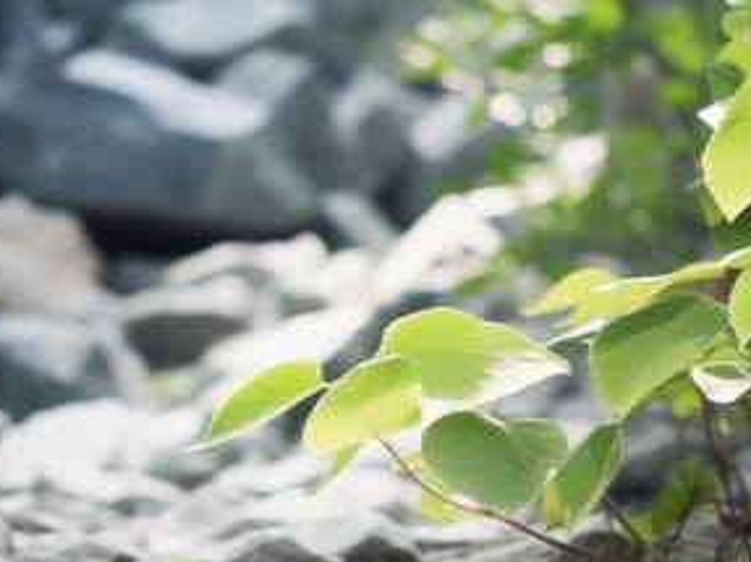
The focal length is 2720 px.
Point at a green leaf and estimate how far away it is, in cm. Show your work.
Pixel: (467, 356)
Opposite edges: (383, 338), (563, 372)
Span in pixels = sqrt((563 - 383)^2 + (372 - 338)^2) = 183 px
Actual span ≈ 6.6 cm
Depth = focal length * actual span / span in pixels = 2720 * 6.6 / 183 = 98.1 cm
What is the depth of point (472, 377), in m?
0.969
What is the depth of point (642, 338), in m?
0.971
